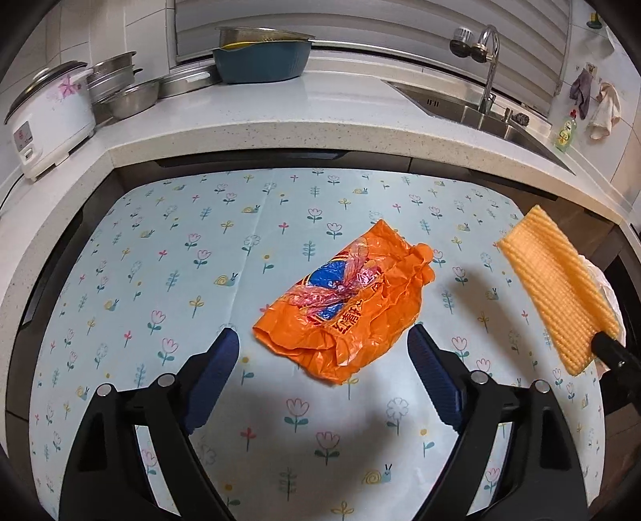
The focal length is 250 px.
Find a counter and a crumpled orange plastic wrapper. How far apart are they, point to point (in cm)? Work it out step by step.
Counter: at (281, 120), depth ≈ 28.3 cm
Crumpled orange plastic wrapper: at (349, 305), depth ≈ 16.6 cm
Difference in the image plane ≈ 22.4 cm
Depth difference = 28.3 − 16.6 = 11.7 cm
Distance = √(difference in the image plane² + depth difference²) = √(22.4² + 11.7²) = 25.3 cm
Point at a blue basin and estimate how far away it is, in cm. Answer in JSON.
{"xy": [261, 60], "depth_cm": 42.9}
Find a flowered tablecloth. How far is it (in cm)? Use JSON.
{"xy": [160, 281], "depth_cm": 20.3}
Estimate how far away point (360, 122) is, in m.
0.293
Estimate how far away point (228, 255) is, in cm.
22.7
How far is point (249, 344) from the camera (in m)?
0.172
